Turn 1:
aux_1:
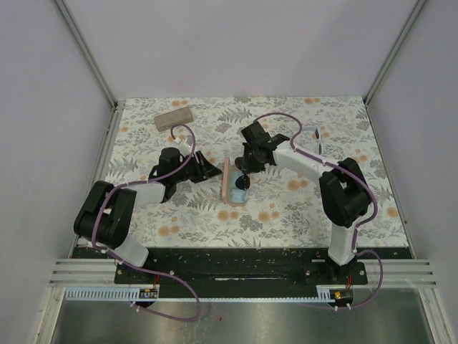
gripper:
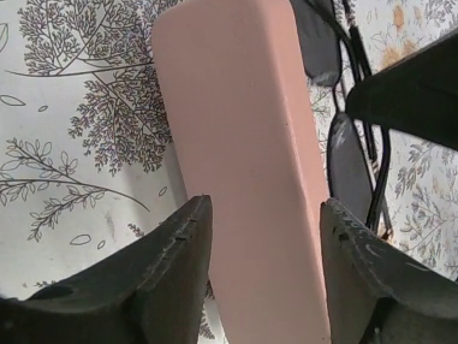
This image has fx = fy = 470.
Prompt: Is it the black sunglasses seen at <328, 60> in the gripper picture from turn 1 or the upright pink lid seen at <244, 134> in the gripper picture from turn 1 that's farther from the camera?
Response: the black sunglasses

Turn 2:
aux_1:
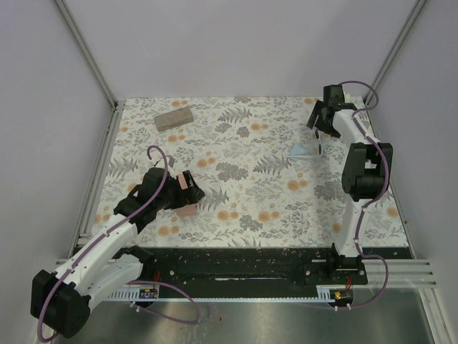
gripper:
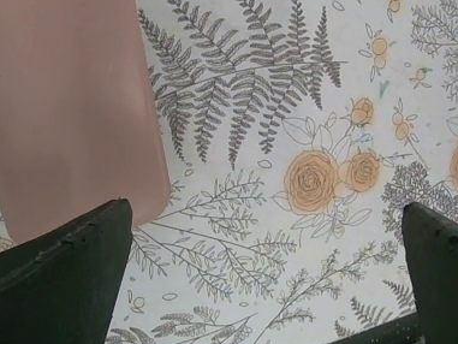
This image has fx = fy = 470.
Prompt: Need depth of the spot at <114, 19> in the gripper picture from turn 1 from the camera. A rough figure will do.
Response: 20 cm

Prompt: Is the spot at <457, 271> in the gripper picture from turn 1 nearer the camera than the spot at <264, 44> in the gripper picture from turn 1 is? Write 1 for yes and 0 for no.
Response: 0

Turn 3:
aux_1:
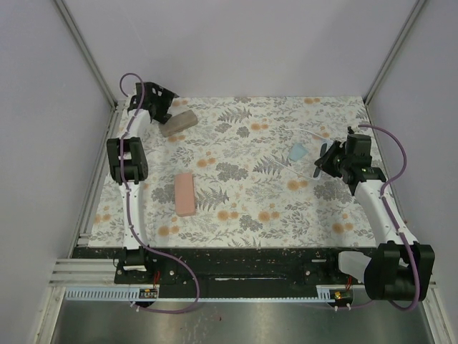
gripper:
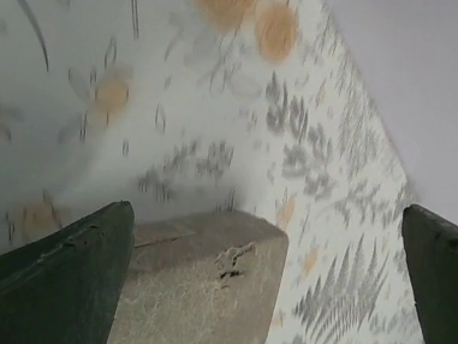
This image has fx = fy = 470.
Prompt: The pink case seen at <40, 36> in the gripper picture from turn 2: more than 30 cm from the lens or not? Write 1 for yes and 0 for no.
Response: 0

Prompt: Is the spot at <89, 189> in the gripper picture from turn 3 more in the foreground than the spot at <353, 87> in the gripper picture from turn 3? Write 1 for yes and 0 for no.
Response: 1

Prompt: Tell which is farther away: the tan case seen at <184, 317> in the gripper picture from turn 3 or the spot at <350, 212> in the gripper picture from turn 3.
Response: the spot at <350, 212> in the gripper picture from turn 3

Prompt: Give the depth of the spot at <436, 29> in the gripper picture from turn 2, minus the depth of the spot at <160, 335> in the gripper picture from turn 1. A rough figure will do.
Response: 22 cm

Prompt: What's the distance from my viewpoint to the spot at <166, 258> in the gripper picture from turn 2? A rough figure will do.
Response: 26 cm

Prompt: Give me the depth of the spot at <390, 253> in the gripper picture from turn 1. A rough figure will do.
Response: 10 cm

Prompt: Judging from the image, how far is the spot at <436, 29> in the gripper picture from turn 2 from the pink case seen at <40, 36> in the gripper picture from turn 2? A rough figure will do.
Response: 26 cm

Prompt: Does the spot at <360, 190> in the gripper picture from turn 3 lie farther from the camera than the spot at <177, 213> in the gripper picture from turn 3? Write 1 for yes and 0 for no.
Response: 1

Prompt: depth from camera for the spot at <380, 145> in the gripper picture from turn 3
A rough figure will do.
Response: 33 cm

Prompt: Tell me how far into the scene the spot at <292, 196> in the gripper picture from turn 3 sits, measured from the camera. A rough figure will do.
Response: 27 cm

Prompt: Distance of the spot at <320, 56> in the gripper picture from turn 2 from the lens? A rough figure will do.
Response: 28 cm

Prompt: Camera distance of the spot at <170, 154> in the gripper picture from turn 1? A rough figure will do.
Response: 22 cm

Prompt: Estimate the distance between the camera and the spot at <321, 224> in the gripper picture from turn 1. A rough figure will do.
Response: 16 cm

